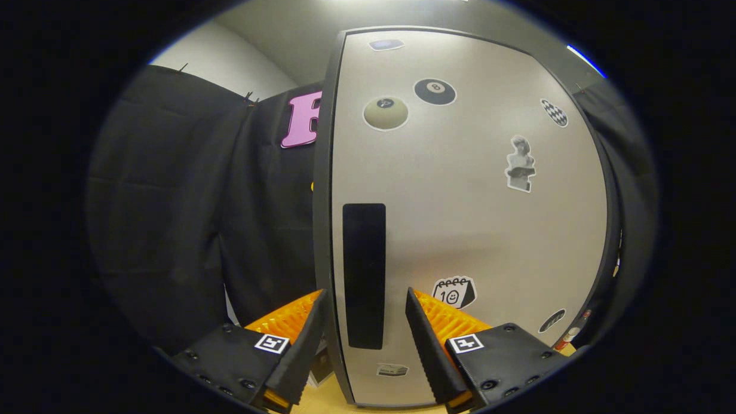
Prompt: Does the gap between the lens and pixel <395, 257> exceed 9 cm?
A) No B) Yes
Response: B)

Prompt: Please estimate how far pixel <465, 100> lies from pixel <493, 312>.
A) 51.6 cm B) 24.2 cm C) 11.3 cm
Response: B)

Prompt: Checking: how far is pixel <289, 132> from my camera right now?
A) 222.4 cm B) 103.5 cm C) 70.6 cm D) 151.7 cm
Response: C)

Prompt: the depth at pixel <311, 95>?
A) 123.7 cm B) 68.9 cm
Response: B)

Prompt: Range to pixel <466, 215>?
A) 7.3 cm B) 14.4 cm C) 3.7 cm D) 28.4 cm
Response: B)

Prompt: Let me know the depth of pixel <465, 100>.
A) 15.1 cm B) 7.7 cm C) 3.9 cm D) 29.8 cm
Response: A)

